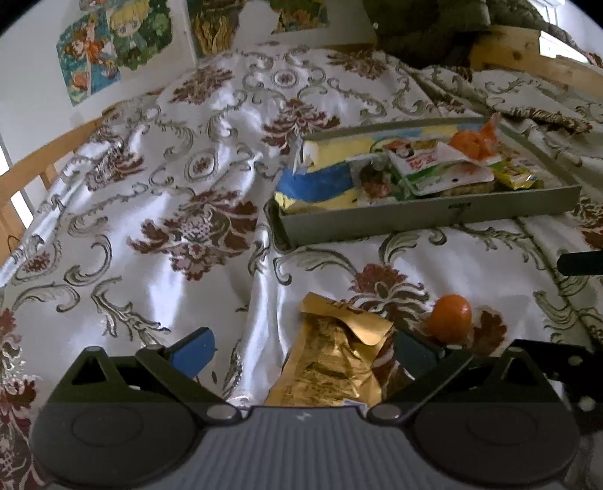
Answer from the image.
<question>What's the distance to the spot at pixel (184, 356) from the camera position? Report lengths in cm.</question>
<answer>10.2cm</answer>
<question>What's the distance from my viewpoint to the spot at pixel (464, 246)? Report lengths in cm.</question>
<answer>22.5cm</answer>
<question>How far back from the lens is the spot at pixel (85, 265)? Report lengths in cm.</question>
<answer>21.9cm</answer>
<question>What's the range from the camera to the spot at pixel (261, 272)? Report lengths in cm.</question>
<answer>19.6cm</answer>
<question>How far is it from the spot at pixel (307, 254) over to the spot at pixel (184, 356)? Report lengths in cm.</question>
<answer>16.5cm</answer>
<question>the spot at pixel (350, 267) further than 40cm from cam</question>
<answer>no</answer>
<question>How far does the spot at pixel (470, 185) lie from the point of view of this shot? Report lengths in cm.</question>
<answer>24.9cm</answer>
